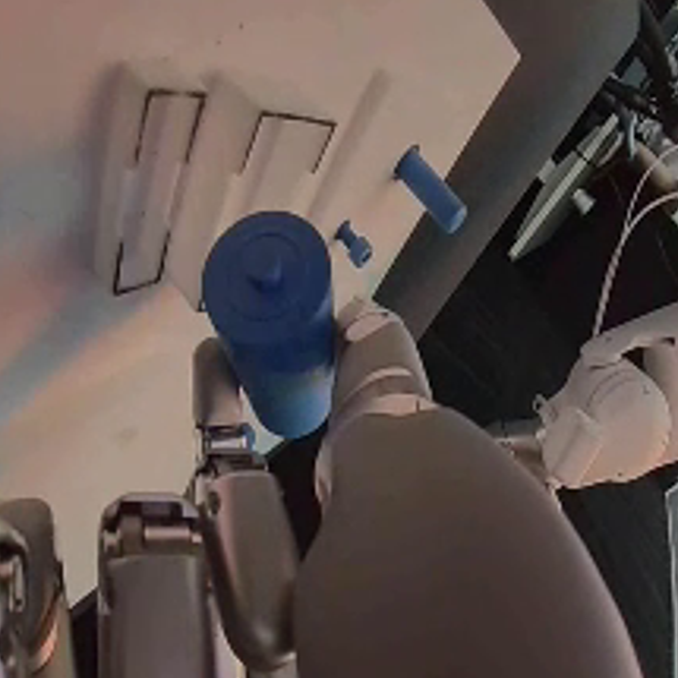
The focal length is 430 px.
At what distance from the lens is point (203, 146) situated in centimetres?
11.3

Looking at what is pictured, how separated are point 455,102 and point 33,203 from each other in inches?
9.10

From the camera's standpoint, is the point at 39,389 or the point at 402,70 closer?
the point at 39,389

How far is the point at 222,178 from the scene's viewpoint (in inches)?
4.85

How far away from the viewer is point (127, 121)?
95mm

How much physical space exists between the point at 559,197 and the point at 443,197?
1.81m

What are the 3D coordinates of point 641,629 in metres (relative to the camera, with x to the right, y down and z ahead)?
(1.594, 1.086, 1.630)

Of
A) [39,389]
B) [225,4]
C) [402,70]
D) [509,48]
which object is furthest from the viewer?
[509,48]

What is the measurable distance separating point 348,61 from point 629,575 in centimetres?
245.0

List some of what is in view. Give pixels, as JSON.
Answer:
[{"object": "blue cylinder", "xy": [275, 310]}]

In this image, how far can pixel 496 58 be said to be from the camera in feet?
0.82

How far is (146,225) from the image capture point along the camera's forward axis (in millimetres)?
116

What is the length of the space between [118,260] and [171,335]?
0.07m

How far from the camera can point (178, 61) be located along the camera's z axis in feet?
0.34

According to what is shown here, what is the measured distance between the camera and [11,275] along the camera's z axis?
0.318ft

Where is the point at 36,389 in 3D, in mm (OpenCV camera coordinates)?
(-107, 9, 127)

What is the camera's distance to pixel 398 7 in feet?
0.51

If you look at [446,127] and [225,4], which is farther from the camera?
[446,127]
